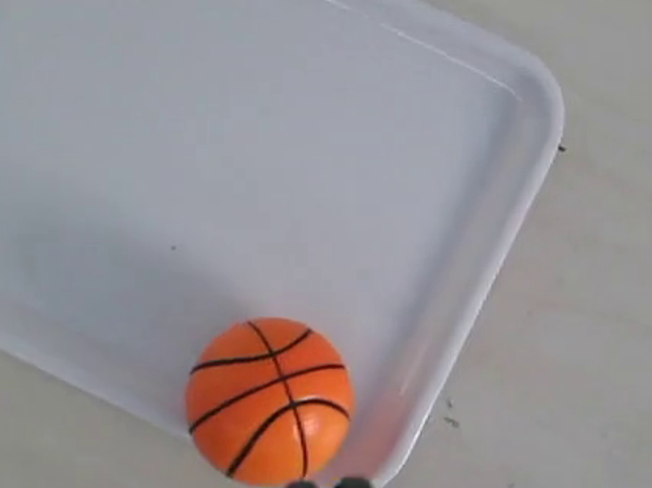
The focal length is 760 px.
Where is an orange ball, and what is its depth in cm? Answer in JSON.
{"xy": [268, 397], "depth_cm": 24.8}
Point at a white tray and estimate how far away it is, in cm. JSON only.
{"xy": [149, 181], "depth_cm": 31.8}
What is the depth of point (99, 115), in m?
0.32
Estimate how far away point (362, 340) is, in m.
0.31
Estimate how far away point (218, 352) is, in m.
0.26
